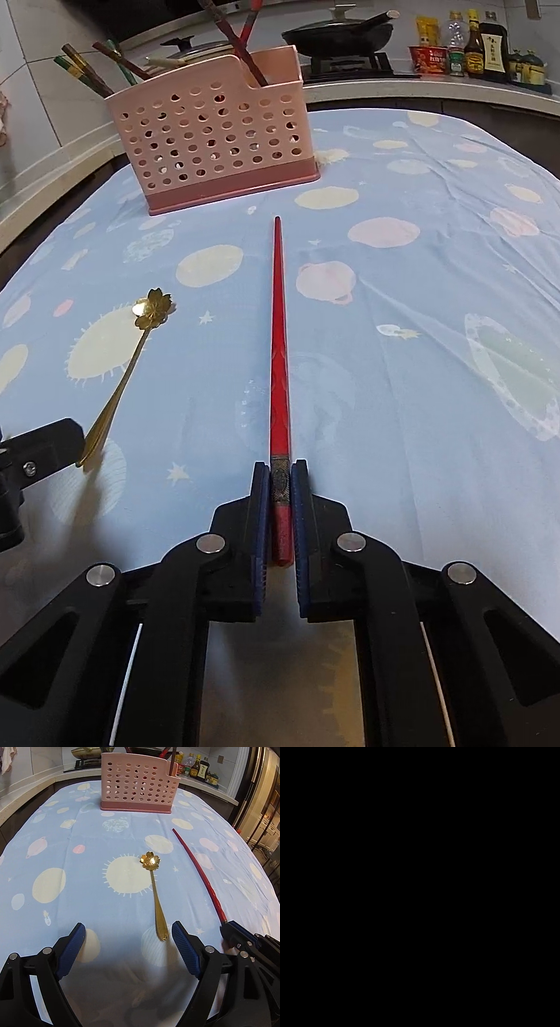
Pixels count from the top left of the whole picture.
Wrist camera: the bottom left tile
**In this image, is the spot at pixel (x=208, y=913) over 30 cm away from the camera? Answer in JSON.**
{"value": false}

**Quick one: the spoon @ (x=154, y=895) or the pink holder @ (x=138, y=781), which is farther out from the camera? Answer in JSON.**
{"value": "pink holder"}

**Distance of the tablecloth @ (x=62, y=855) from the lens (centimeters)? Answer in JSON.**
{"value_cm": 17}

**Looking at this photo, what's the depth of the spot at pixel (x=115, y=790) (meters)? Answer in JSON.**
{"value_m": 0.23}

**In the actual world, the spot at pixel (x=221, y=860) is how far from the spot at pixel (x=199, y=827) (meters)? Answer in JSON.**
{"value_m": 0.11}

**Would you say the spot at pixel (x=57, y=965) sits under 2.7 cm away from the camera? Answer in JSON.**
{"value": false}

